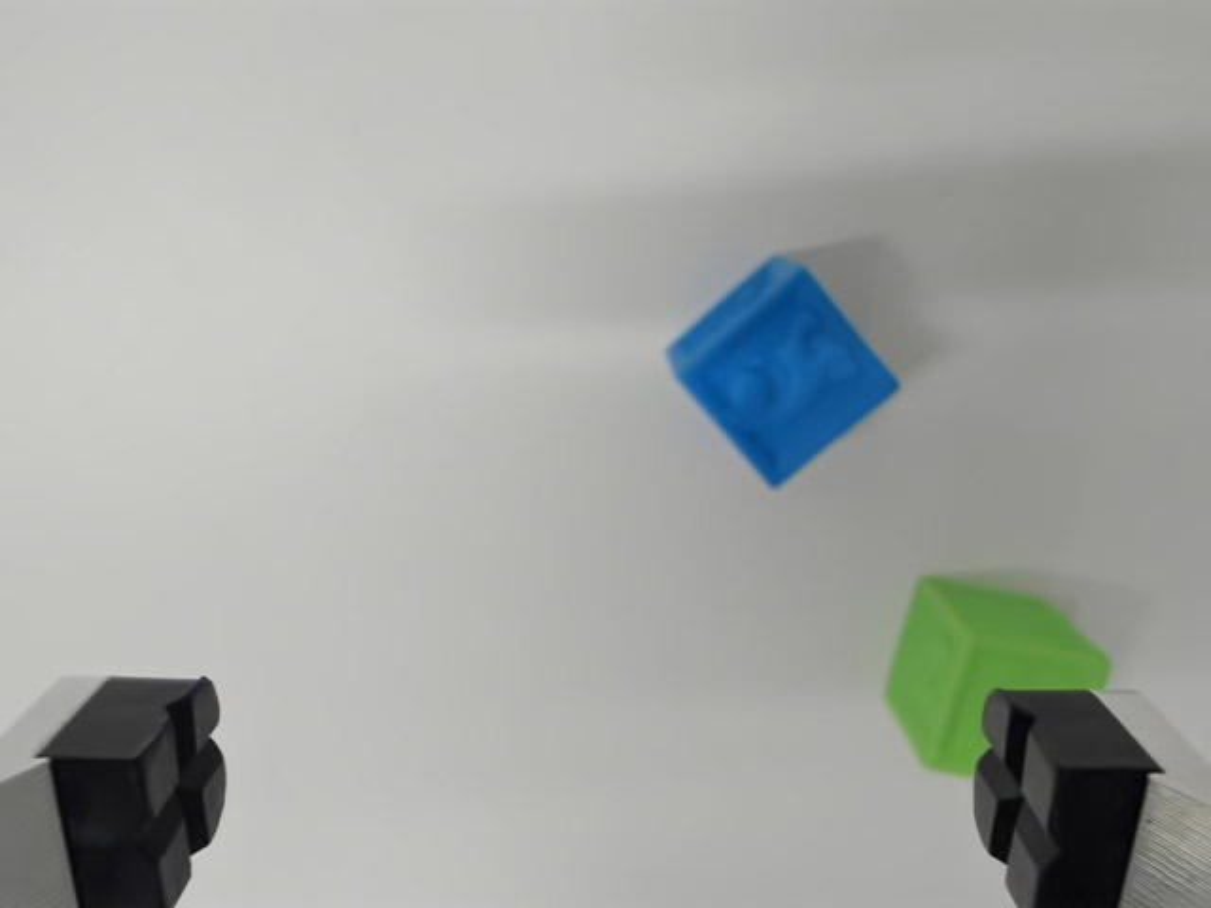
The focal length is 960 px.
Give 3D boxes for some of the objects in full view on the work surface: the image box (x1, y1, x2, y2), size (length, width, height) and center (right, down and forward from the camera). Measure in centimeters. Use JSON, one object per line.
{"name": "blue cube", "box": [668, 257, 899, 486], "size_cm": [5.8, 5.4, 5.0], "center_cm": [5.9, -3.2, 33.9]}
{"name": "green cube", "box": [886, 577, 1111, 776], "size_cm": [5.7, 5.6, 5.4], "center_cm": [14.5, 8.4, 36.6]}

